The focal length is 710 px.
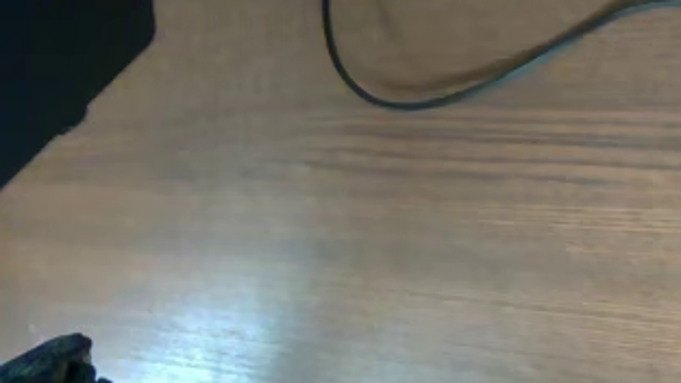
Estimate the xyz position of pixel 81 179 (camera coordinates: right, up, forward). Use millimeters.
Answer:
(-191, 11, 562)

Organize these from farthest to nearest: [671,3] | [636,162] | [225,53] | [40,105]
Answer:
[225,53] > [636,162] > [671,3] > [40,105]

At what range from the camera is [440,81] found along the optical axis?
0.380 meters

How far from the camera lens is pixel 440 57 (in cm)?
37.8

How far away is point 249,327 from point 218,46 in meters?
0.185

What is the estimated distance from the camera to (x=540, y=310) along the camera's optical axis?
0.368 metres

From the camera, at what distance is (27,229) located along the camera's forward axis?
60.8 cm

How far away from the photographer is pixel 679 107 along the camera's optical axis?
0.312 meters

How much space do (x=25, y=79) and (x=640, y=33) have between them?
0.259m

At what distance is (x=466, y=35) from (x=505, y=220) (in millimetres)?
101

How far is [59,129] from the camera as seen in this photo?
0.890ft

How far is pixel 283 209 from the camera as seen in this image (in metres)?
0.455

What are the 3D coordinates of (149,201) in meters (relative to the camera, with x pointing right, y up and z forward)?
(-0.132, -0.005, 0.523)

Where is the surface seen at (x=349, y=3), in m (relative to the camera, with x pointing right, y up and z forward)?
(0.006, 0.110, 0.406)

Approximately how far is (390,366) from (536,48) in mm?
204

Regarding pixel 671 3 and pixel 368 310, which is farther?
pixel 368 310

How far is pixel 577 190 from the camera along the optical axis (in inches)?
13.63

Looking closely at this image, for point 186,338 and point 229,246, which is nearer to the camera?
point 229,246

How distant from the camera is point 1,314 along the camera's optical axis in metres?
0.644

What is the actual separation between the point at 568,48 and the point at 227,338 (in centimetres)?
29.9

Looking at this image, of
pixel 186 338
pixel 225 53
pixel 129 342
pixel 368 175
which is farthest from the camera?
pixel 129 342

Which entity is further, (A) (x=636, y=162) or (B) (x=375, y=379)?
(B) (x=375, y=379)

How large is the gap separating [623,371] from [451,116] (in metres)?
0.157
